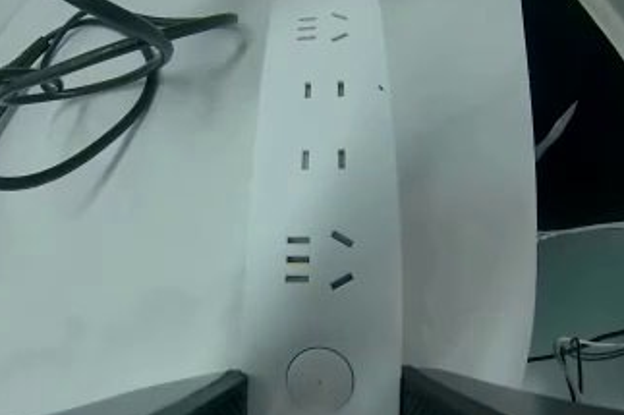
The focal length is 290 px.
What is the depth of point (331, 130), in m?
0.100
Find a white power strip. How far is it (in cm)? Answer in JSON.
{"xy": [321, 307], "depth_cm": 9.4}
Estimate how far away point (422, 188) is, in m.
0.138
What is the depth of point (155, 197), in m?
0.141
